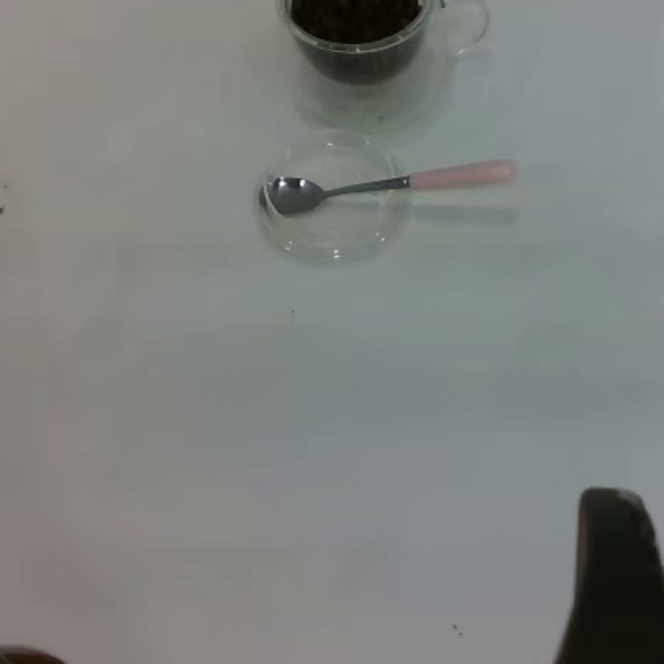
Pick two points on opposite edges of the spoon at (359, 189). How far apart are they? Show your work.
True span ≈ 14.0 cm
Endpoints: (267, 197), (511, 178)
Span in pixels = √((511 − 267)² + (197 − 178)²) = 245 px
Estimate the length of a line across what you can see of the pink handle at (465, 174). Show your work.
True span ≈ 6.0 cm
Endpoints: (410, 181), (514, 169)
Span in pixels = √((514 − 410)² + (181 − 169)²) = 105 px
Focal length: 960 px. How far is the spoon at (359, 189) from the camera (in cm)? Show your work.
Distance from the camera = focal length × true span ÷ span in pixels = 960 × 14.0 ÷ 245 = 54.9 cm
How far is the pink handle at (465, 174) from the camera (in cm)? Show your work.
Distance from the camera = focal length × true span ÷ span in pixels = 960 × 6.0 ÷ 105 = 54.9 cm
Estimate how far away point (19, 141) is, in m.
0.57
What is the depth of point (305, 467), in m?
0.48
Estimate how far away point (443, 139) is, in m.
0.57
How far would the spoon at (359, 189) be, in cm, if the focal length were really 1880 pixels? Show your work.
Distance from the camera = focal length × true span ÷ span in pixels = 1880 × 14.0 ÷ 245 = 107.4 cm
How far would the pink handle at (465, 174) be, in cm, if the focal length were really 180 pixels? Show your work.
Distance from the camera = focal length × true span ÷ span in pixels = 180 × 6.0 ÷ 105 = 10.3 cm
